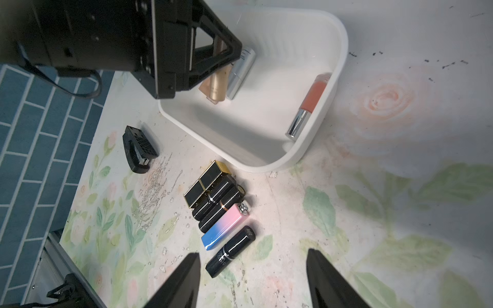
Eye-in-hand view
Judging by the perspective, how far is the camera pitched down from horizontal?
58°

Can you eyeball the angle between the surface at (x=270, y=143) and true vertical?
88°

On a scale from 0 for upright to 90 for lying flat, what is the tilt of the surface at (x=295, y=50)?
16°

